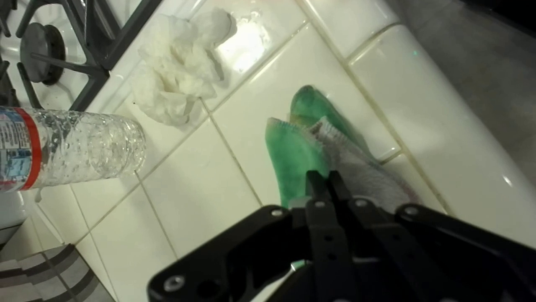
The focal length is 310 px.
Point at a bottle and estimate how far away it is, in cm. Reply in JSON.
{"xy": [83, 146], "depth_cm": 25.7}
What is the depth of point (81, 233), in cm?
38.0
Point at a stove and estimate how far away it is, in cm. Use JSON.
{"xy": [35, 52], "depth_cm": 42.7}
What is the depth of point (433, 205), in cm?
18.8
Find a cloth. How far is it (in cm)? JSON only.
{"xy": [293, 155], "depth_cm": 18.9}
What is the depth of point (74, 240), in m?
0.387
